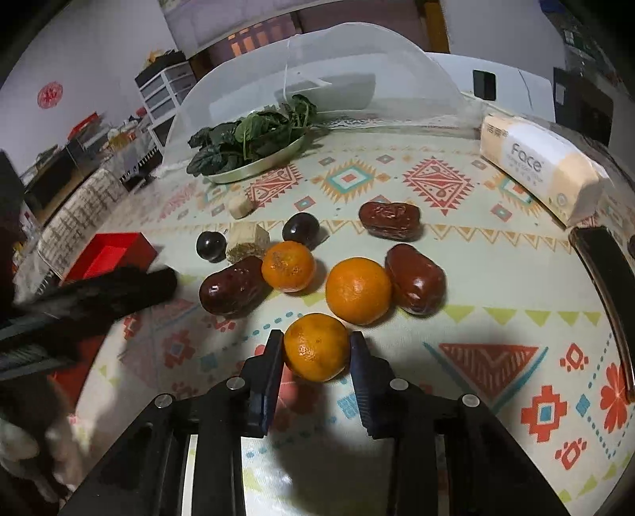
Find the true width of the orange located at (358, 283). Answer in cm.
3 cm
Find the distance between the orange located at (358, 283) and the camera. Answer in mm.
115 mm
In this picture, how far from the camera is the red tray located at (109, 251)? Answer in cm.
31 cm
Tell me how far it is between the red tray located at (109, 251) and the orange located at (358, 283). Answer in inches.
16 in
